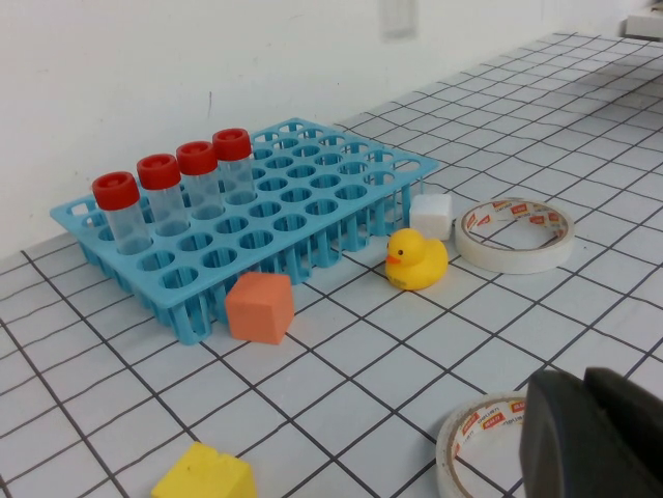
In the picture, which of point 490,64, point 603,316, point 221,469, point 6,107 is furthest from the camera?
point 490,64

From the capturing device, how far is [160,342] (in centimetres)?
44.8

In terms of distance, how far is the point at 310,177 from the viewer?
0.53 meters

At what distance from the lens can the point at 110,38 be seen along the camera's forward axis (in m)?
0.57

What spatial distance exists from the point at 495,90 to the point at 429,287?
19.43 inches

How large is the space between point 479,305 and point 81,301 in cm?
30.9

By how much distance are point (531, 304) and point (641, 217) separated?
0.550 ft

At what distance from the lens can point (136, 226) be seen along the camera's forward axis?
1.520 ft

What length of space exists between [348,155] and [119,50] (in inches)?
9.07

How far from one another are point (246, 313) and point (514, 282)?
0.20 meters

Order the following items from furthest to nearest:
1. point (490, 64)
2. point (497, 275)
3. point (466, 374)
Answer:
point (490, 64), point (497, 275), point (466, 374)

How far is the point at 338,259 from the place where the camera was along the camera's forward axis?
52.4 centimetres

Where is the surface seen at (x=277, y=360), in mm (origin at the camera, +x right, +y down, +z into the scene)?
(-39, 71, 422)

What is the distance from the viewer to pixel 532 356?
0.41 metres

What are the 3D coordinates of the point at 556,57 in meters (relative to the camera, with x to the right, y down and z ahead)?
(0.350, -0.310, 1.002)

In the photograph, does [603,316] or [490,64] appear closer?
[603,316]

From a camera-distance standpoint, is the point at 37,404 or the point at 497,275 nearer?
the point at 37,404

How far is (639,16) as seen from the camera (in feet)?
4.01

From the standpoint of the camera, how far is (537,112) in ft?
2.60

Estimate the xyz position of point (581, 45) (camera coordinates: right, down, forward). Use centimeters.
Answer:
(40.9, -34.6, 105.4)

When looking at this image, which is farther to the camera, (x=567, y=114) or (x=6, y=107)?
(x=567, y=114)

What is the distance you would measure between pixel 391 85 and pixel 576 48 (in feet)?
1.26

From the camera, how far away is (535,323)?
43.4cm
